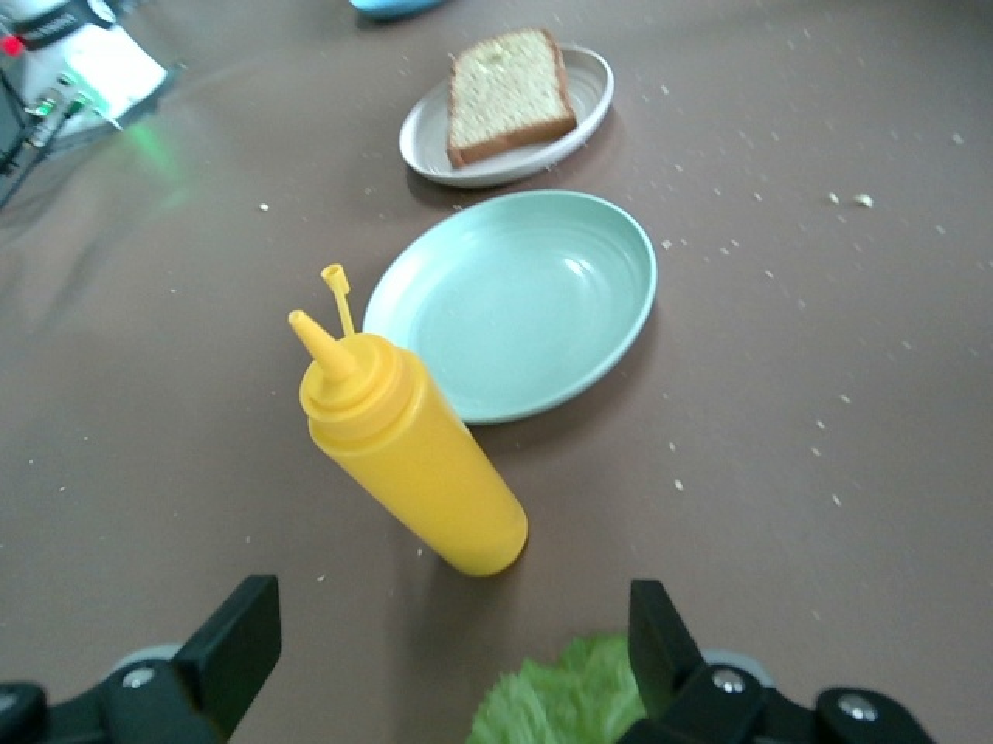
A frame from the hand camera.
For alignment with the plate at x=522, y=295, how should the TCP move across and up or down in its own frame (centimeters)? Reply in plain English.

It's 3 centimeters right and 8 centimeters up in the gripper's frame.

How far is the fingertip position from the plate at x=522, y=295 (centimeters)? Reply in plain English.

It measures 27 centimeters.

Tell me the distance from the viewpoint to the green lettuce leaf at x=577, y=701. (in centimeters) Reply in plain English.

The depth is 25 centimeters.

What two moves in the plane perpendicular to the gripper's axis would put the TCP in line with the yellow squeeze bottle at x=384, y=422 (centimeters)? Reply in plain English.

Go 3 centimeters left and 4 centimeters up.

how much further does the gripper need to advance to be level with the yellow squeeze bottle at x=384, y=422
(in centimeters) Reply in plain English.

That'd be 4 centimeters.

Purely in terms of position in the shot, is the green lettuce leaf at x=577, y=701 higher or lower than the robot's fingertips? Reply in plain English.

In the shot, the green lettuce leaf at x=577, y=701 appears lower than the robot's fingertips.

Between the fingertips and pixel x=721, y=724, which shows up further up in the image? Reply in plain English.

In the image, the fingertips appear further up.

